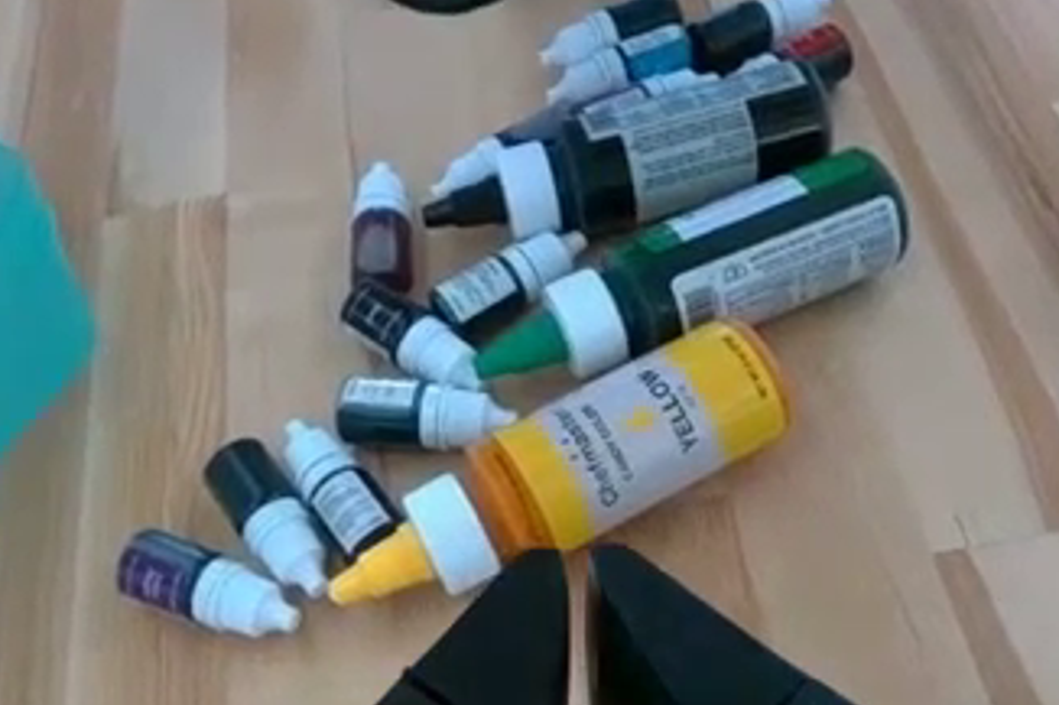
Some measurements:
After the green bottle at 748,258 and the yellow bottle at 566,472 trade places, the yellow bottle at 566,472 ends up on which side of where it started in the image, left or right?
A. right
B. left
A. right
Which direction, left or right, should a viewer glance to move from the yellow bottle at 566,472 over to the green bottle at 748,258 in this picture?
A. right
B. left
A. right
